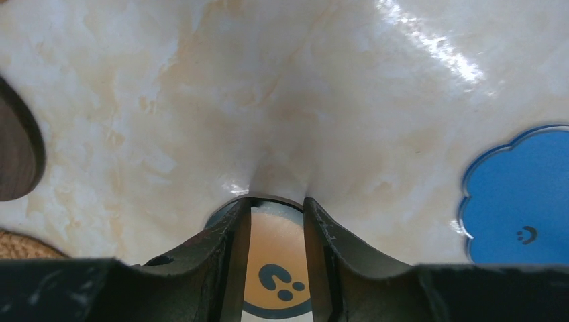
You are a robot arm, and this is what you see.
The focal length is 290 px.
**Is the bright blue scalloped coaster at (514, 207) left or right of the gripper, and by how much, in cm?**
right: 11.1 cm

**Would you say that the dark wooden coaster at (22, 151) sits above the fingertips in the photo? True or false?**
true

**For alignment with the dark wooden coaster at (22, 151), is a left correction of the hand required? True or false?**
true

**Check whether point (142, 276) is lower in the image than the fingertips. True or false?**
true

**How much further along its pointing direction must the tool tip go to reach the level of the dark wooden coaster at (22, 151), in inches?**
about 1.0 in

